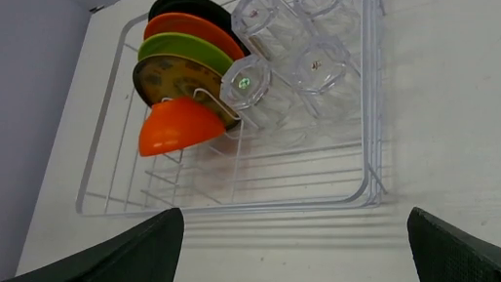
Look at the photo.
For the lime green plate at (181, 45) versus the dish rack at (240, 172) in the camera frame, the vertical direction is up.
The correct sideways move for the gripper to avoid the lime green plate at (181, 45) is to the right.
In image terms, the vertical direction the black plate at (181, 2) must move to reach the lime green plate at (181, 45) is down.
Best lateral move for the gripper to clear the dish rack at (240, 172): right.
